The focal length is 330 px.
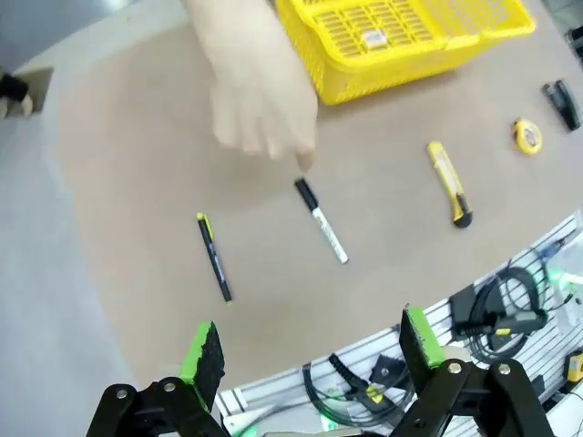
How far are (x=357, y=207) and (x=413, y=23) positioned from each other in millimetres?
368

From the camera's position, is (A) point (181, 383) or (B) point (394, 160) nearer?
(A) point (181, 383)

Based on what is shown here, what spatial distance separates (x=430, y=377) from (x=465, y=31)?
0.57m

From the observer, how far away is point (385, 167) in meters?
0.48

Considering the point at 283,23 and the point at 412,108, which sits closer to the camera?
the point at 283,23

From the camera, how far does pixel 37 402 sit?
3.941 feet

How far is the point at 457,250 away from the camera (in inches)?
18.85

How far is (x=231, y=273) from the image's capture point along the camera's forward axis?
45.6 cm

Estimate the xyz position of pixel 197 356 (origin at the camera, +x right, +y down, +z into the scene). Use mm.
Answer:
(-35, 51, 113)

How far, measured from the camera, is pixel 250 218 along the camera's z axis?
463 millimetres

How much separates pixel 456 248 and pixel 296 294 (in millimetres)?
264

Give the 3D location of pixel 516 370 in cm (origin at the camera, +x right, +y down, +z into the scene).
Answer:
(6.8, 4.5, 7.6)

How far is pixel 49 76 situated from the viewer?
131.3 centimetres

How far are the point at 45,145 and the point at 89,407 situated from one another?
4.326 ft

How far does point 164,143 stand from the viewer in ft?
1.52

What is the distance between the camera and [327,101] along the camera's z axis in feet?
1.51

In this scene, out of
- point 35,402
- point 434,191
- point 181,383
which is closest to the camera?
point 181,383

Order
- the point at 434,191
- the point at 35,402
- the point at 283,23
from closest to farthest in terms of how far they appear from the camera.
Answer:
the point at 283,23 < the point at 434,191 < the point at 35,402

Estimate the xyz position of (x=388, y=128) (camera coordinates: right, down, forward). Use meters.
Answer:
(0.154, -0.143, 0.485)

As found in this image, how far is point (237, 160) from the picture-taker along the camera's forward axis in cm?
46.8

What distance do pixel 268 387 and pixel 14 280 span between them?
4.955 ft

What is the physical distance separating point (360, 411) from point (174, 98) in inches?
25.94

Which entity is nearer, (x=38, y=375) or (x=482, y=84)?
(x=482, y=84)
